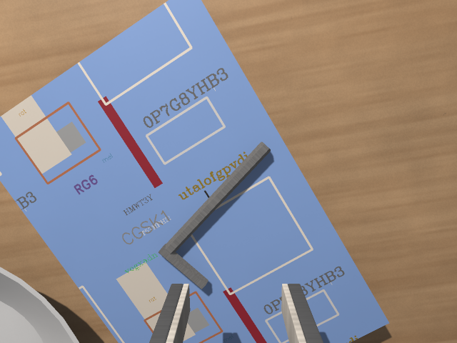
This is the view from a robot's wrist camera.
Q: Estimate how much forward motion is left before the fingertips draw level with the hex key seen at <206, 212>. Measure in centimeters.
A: Approx. 3.2 cm.
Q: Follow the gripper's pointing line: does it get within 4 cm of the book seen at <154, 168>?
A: No.
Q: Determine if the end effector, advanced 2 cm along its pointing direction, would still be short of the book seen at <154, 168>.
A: Yes.
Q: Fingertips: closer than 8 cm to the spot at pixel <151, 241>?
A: Yes.
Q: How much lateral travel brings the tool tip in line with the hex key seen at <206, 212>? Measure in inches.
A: Left 0.6 in.
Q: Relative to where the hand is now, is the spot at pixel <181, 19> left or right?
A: Left.
